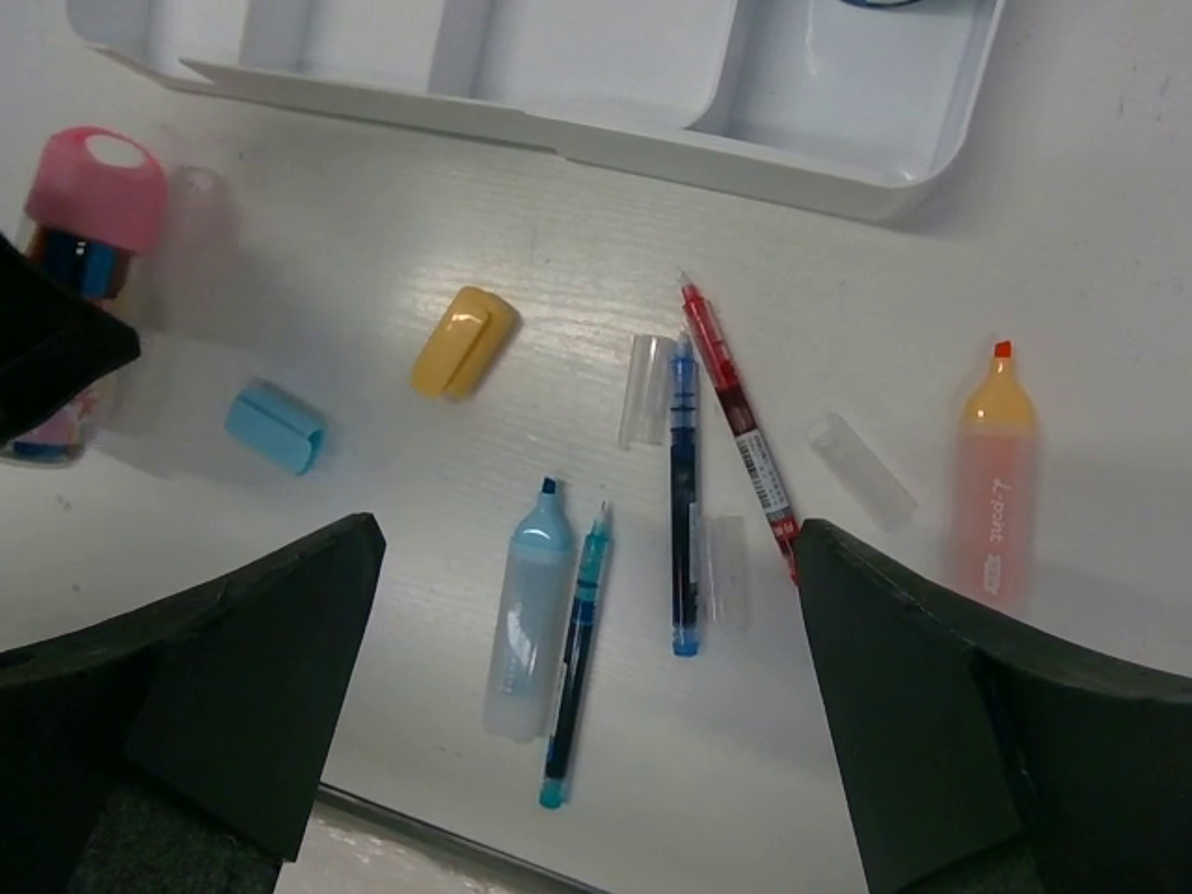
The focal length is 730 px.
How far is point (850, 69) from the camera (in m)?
0.253
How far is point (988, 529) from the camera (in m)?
0.246
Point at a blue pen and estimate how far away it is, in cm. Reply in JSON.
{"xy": [582, 634], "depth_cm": 28.0}
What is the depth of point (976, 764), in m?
0.076
